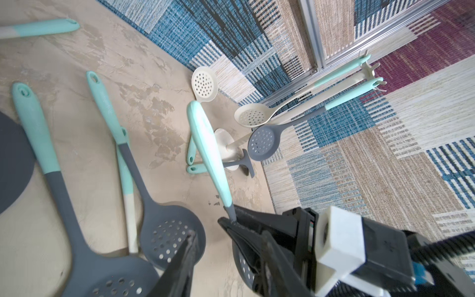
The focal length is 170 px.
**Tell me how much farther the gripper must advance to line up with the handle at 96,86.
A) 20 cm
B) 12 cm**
A

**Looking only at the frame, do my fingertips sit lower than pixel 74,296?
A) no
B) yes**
A

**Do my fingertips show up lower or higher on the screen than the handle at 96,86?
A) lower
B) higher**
A

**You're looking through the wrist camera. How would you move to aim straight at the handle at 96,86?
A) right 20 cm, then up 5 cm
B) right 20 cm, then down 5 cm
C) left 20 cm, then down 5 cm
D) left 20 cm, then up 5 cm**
D

